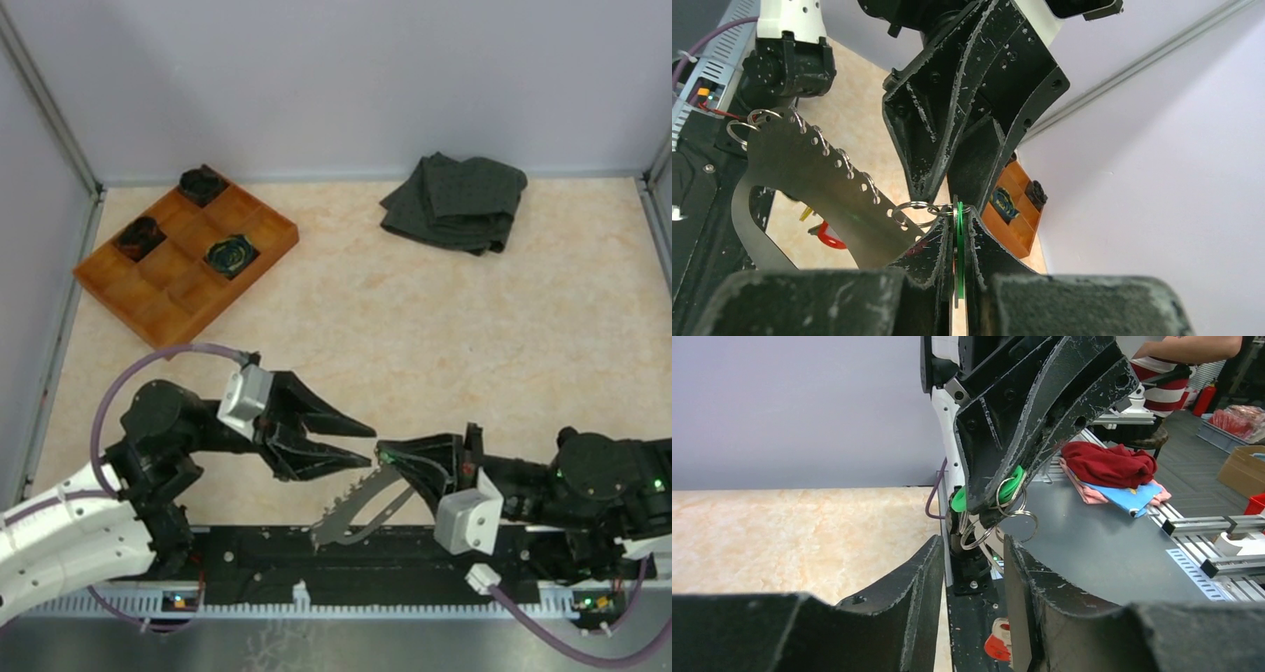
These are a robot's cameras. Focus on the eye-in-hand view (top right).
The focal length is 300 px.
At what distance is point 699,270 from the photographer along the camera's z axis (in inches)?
12.74

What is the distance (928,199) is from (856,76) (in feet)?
1.92

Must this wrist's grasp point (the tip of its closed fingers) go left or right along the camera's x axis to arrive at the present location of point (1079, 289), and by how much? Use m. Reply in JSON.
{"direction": "right", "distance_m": 0.016}

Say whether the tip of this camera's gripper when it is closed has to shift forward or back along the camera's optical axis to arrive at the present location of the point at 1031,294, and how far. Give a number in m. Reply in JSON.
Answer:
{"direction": "back", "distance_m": 0.117}

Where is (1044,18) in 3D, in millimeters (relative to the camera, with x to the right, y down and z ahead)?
(49, -98, 195)

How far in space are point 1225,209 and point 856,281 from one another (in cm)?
82.9

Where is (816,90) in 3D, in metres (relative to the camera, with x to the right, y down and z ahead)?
(-0.207, -0.109, 0.409)

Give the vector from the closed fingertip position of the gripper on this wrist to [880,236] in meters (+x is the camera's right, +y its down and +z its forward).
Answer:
(-0.040, 0.013, 0.002)

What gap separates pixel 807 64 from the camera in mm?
385

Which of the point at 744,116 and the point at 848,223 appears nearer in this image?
the point at 848,223

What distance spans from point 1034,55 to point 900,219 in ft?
0.43

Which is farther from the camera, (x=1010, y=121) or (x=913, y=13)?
(x=913, y=13)

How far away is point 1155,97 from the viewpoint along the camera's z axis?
0.81 m

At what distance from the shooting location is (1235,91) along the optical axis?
2.267 ft

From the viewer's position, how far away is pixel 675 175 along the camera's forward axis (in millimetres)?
343

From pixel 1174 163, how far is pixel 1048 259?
421 millimetres

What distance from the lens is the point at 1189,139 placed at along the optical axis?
72.8 centimetres

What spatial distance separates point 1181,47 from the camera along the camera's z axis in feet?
2.65

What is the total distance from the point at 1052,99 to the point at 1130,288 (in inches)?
7.21

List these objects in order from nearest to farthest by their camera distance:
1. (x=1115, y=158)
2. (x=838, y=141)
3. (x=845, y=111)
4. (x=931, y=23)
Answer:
(x=931, y=23)
(x=838, y=141)
(x=845, y=111)
(x=1115, y=158)

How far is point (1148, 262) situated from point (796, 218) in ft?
2.44

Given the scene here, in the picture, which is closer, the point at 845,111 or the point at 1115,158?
the point at 845,111

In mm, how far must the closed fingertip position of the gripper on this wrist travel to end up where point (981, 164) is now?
45

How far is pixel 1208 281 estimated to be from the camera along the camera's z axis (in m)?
0.62

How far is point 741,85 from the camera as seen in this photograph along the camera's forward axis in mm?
427

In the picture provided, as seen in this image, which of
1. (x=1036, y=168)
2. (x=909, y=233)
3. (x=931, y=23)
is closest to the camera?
(x=909, y=233)

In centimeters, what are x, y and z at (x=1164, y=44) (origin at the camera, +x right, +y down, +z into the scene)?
(53.9, -34.7, 82.5)
